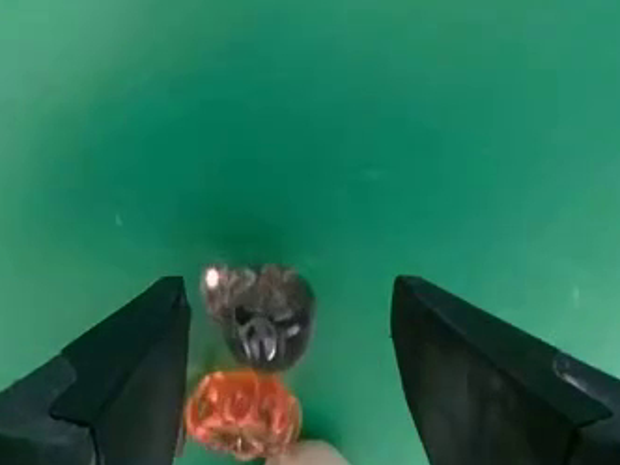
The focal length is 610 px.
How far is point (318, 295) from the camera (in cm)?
12.2
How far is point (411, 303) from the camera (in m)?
0.095
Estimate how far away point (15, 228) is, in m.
0.116
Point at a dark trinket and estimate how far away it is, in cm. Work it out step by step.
Pixel: (264, 314)
Opposite edges: (210, 317), (314, 317)
Size in pixels = 314 − 210 = 104 px
True size ≈ 2.1 cm
Distance from the camera = focal length × true size / size in pixels = 610 × 2.1 / 104 = 12.3 cm
